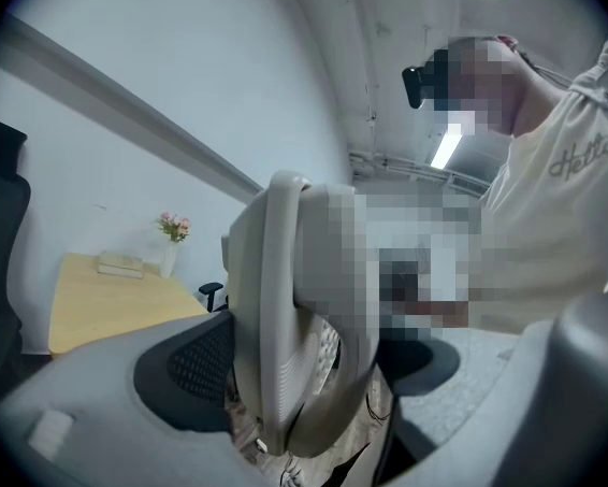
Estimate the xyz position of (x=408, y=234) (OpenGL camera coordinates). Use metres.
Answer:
(1.961, 0.142, -2.714)

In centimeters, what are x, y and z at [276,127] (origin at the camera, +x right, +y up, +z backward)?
(-23.9, 96.8, -116.8)

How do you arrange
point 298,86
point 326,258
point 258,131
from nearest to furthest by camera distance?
point 326,258, point 258,131, point 298,86

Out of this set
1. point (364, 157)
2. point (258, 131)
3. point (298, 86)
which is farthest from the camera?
point (364, 157)

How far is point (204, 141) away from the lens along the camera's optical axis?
29.59 inches

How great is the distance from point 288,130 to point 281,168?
14.27 inches

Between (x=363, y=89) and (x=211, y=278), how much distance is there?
2.71 metres

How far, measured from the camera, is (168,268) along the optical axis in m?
0.76

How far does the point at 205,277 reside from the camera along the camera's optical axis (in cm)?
117.9

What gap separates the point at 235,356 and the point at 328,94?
8.451 feet

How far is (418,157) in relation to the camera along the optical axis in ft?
7.27

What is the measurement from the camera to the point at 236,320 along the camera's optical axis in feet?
0.26

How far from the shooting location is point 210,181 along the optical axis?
1023 millimetres

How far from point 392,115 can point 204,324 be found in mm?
2775

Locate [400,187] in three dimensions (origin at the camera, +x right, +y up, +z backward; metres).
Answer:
(1.993, 1.147, -2.940)

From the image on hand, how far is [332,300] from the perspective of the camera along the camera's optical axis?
6.2 centimetres

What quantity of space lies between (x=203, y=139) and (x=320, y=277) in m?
1.07

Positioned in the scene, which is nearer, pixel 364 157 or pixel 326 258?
pixel 326 258

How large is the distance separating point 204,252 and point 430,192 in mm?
3727

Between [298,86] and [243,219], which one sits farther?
[298,86]

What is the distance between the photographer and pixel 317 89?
1424 millimetres

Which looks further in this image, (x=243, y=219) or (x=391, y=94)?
(x=391, y=94)

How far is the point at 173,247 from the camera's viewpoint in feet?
2.51
